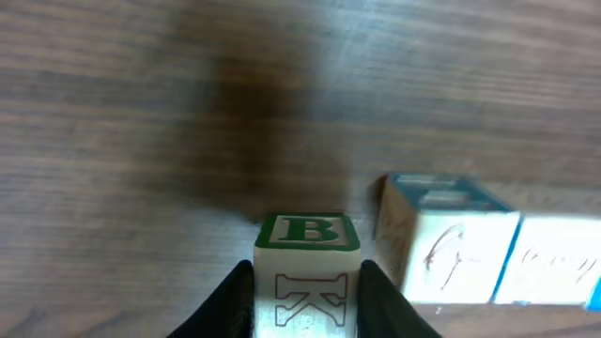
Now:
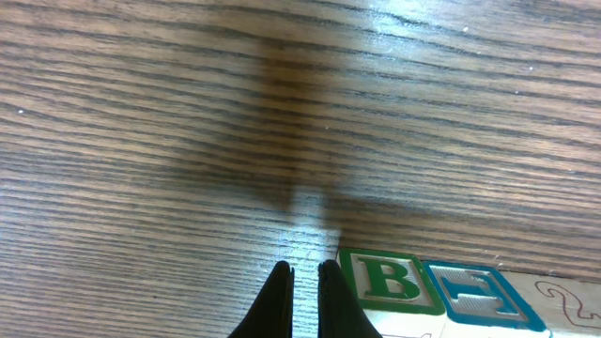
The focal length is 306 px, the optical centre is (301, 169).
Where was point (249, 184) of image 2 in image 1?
[202, 94]
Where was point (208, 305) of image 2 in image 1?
[166, 247]
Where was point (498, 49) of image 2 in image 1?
out of view
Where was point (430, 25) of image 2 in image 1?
out of view
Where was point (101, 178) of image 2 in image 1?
[27, 96]
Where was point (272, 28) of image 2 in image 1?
out of view
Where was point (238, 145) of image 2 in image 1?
[187, 48]
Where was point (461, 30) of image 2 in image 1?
out of view
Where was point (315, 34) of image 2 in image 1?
out of view
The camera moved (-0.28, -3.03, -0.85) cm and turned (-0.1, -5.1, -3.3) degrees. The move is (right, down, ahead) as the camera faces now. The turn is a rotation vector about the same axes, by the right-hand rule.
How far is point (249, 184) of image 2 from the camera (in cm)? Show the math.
Match in image 1: (202, 94)
Lens distortion: small
Corrected for the turn = (202, 94) rotated by (0.1, 5.1, 3.3) degrees = (236, 91)
Parallax in y = 91 − 184 = -93 px
Pixels from centre = 91 − 169 = -78 px
Depth = (focal length × move down − pixels from centre × move ahead) ÷ parallax = (306 × (-3.03) − (-78) × (-0.85)) ÷ (-93) = (-927.18 − 66.3) ÷ (-93) = -993.48 ÷ (-93) = 10.7 cm
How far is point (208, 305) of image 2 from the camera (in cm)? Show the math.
Match in image 1: (166, 247)
Lens distortion: small
Corrected for the turn = (166, 247) rotated by (0.1, 5.1, 3.3) degrees = (193, 237)
Parallax in y = 237 − 305 = -68 px
Pixels from centre = 237 − 169 = 68 px
Depth = (focal length × move down − pixels from centre × move ahead) ÷ parallax = (306 × (-3.03) − 68 × (-0.85)) ÷ (-68) = (-927.18 − (-57.8)) ÷ (-68) = -869.38 ÷ (-68) = 12.8 cm
